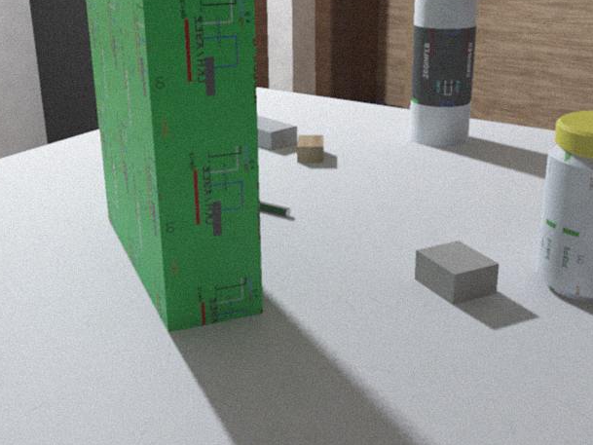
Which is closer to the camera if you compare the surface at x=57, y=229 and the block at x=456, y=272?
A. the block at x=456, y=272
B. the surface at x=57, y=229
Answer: A
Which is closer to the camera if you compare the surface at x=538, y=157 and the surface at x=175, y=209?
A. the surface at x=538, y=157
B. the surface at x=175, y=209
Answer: B
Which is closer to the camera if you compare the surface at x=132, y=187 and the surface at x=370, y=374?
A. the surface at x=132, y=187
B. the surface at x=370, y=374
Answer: B
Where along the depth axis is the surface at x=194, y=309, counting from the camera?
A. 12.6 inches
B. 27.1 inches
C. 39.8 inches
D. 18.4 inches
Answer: D
